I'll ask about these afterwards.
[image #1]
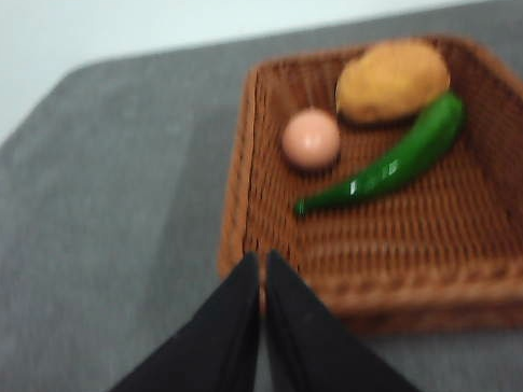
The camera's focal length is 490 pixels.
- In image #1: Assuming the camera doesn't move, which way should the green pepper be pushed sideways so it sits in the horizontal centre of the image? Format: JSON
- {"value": "left"}
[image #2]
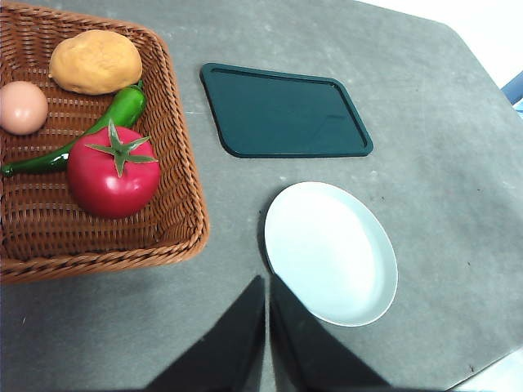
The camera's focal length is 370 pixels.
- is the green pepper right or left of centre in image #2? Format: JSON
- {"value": "left"}
